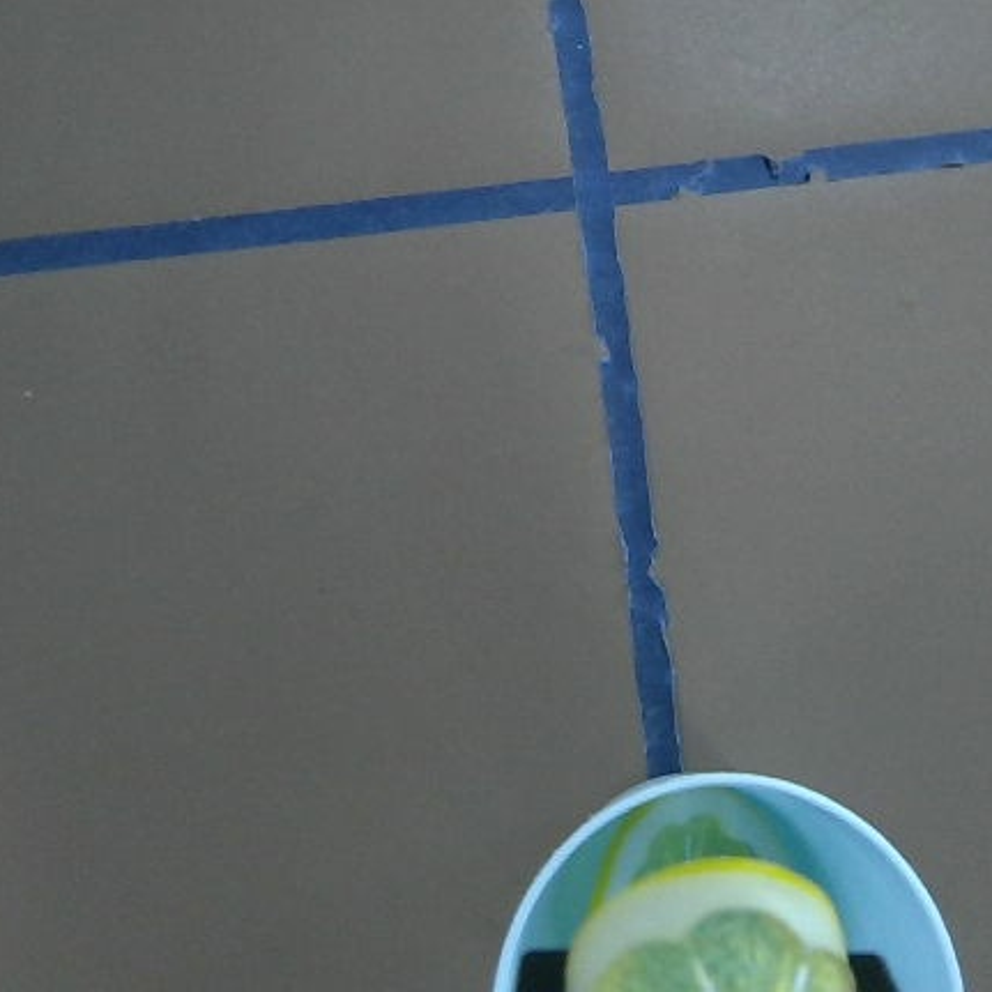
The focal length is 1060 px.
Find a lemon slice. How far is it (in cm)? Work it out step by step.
Pixel: (772, 933)
Edge pixels: (585, 924), (838, 924)
Apparent span = 838 - 585 = 253 px
Real span: about 3.6 cm
Distance = focal length * real span / apparent span = 1060 * 3.6 / 253 = 15.1 cm
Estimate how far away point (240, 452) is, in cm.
27.5
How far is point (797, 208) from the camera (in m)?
0.29
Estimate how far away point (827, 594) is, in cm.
27.1
